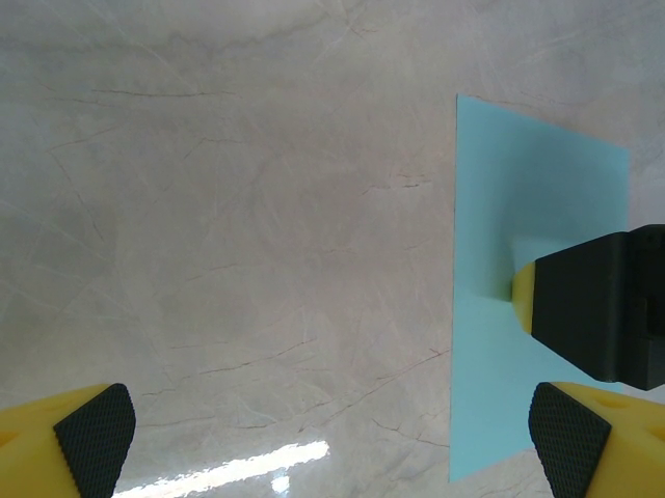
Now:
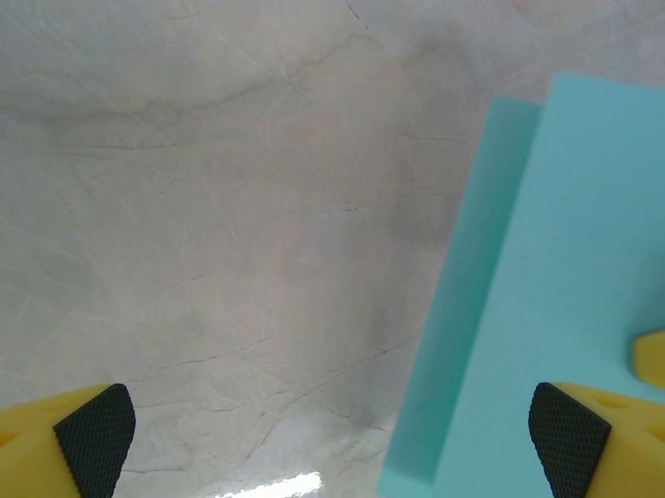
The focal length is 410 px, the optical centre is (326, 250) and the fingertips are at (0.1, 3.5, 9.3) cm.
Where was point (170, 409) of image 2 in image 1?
[193, 427]
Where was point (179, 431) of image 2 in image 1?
[203, 452]
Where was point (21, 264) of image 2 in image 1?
[3, 245]
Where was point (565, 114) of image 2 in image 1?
out of view
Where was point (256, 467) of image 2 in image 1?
[291, 491]
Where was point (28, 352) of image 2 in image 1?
[15, 360]
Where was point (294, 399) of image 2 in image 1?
[337, 412]
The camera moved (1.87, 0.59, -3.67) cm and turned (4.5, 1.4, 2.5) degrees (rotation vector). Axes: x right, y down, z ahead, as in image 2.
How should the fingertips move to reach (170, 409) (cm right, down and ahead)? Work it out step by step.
Match in image 1: (193, 427)
Lens distortion: small
With the camera's turn undone = (193, 427) rotated by (-4.5, -1.4, -2.5) degrees = (185, 475)
Parallax in y = 475 - 409 = 66 px
Pixels from centre = 475 - 250 = 225 px
Depth = (focal length · move down - pixels from centre · move ahead) / parallax = (410 · 0.59 - 225 · (-3.67)) / 66 = (241.9 - (-825.75)) / 66 = 1067.65 / 66 = 16.2 cm
Right of the camera = (x - centre x) · depth / focal length = (170 - 326) · 16.2 / 410 = -6.2 cm
Down from the camera = (y - centre y) · depth / focal length = (409 - 250) · 16.2 / 410 = 6.3 cm
Offset = (right, down, depth) - fingertips = (-6.2, 6.3, 16.2) - (0.1, 3.5, 9.3) = (-6.3, 2.8, 6.9) cm
Between the fingers? no
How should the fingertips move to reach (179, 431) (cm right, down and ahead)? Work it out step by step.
Match in image 1: (203, 452)
Lens distortion: small
With the camera's turn undone = (203, 452) rotated by (-4.5, -1.4, -2.5) degrees = (196, 501)
Parallax in y = 501 - 431 = 70 px
Pixels from centre = 501 - 250 = 251 px
Depth = (focal length · move down - pixels from centre · move ahead) / parallax = (410 · 0.59 - 251 · (-3.67)) / 70 = (241.9 - (-921.17)) / 70 = 1163.07 / 70 = 16.6 cm
Right of the camera = (x - centre x) · depth / focal length = (179 - 326) · 16.6 / 410 = -6.0 cm
Down from the camera = (y - centre y) · depth / focal length = (431 - 250) · 16.6 / 410 = 7.3 cm
Offset = (right, down, depth) - fingertips = (-6.0, 7.3, 16.6) - (0.1, 3.5, 9.3) = (-6.1, 3.8, 7.3) cm
Between the fingers? no
